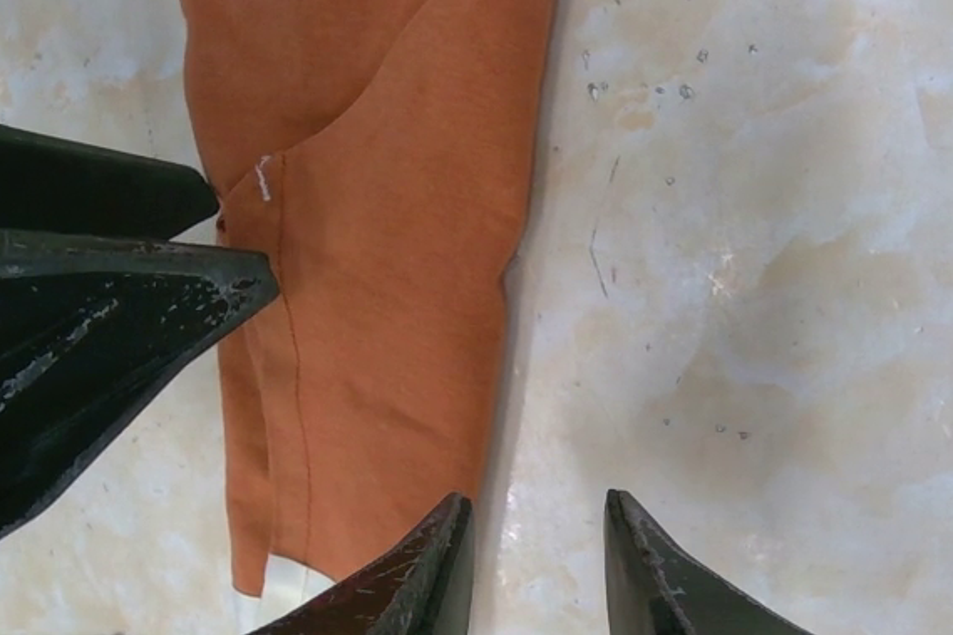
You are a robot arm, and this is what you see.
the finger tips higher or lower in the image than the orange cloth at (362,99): Lower.
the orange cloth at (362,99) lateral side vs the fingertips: Left.
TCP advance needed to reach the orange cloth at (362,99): 3.7 in.
